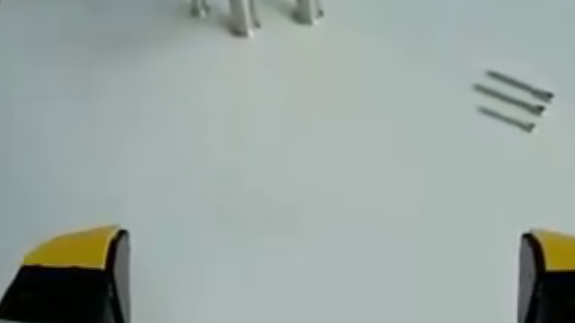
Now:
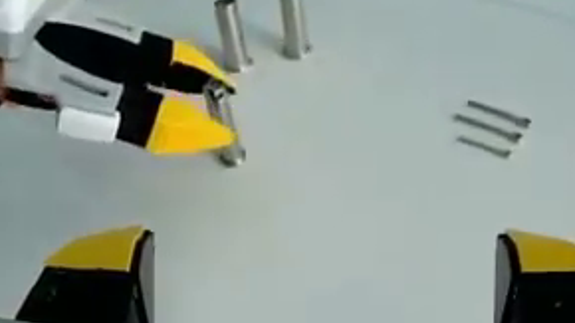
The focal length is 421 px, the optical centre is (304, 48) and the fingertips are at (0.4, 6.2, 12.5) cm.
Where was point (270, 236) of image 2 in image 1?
[276, 210]
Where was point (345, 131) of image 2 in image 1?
[360, 99]
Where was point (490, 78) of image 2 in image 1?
[510, 50]
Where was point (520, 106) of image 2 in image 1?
[542, 79]
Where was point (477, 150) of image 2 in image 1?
[498, 123]
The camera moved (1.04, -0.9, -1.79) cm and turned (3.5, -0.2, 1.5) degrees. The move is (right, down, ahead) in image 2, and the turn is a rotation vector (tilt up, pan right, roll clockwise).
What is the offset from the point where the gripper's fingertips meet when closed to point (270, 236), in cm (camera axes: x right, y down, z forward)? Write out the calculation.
Same point in image 1: (276, 210)
Lens distortion: too large to triangulate
Estimated depth ≈ 22.2 cm
Right of the camera ≈ -1.9 cm
Down from the camera ≈ 10.7 cm
From the fingertips = (right, down, depth) - fingertips = (-1.9, 10.7, 22.2) - (0.4, 6.2, 12.5) = (-2.3, 4.5, 9.7) cm
If I closed now, would that point be between the fingertips? no
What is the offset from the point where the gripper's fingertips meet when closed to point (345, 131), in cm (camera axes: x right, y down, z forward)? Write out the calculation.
Same point in image 1: (360, 99)
Lens distortion: small
Corrected for the turn = (360, 99) rotated by (-3.5, 0.2, -1.5) degrees = (364, 124)
Parallax in x = 364 - 345 = 19 px
Pixels from centre = 364 - 304 = 60 px
Depth = (focal length * move right - pixels from centre * move ahead) / parallax = (421 * 1.04 - 60 * (-1.79)) / 19 = (437.84 - (-107.4)) / 19 = 545.24 / 19 = 28.7 cm
Right of the camera ≈ 2.9 cm
Down from the camera ≈ 5.8 cm
From the fingertips = (right, down, depth) - fingertips = (2.9, 5.8, 28.7) - (0.4, 6.2, 12.5) = (2.5, -0.4, 16.2) cm
If I closed now, would that point be between the fingertips? no
